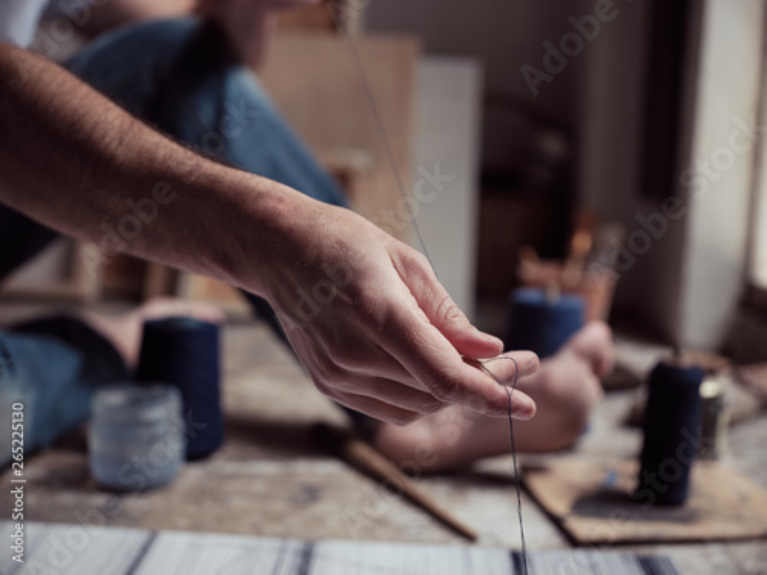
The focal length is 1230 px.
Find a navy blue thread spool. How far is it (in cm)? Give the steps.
Location: (189, 374)
Edge pixels: (167, 318), (213, 451)
Span in the image = √((213 − 167)² + (451 − 318)²) = 141 px
True span ≈ 14.1 cm
Distance from the camera = focal length × true span / span in the image = 1230 × 14.1 / 141 = 123.0 cm
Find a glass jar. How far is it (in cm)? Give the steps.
Location: (135, 436)
Edge pixels: (126, 489), (144, 385)
Span in the image = √((144 − 126)² + (489 − 385)²) = 106 px
True span ≈ 9.8 cm
Distance from the camera = focal length × true span / span in the image = 1230 × 9.8 / 106 = 113.7 cm
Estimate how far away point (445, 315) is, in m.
0.803
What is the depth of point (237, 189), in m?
0.827
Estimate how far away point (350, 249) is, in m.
0.794
